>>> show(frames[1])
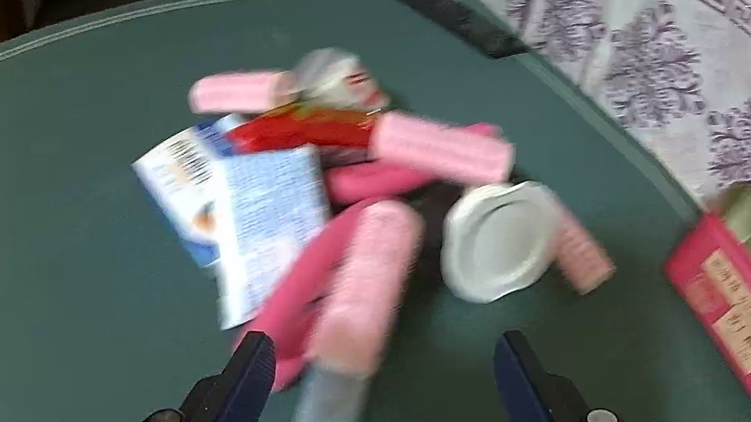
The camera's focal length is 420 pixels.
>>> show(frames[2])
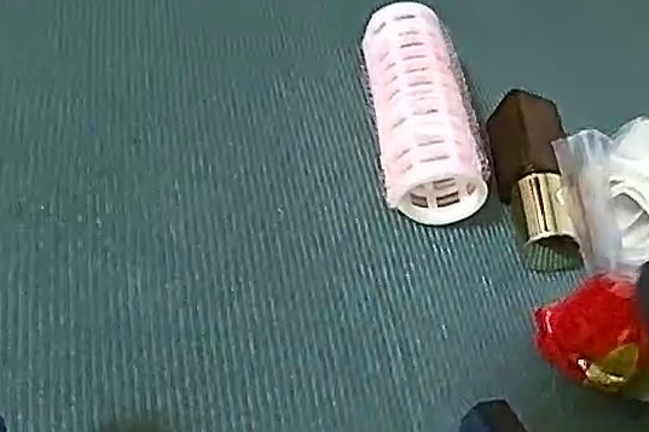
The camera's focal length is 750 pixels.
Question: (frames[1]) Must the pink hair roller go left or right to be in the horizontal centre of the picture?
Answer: Right.

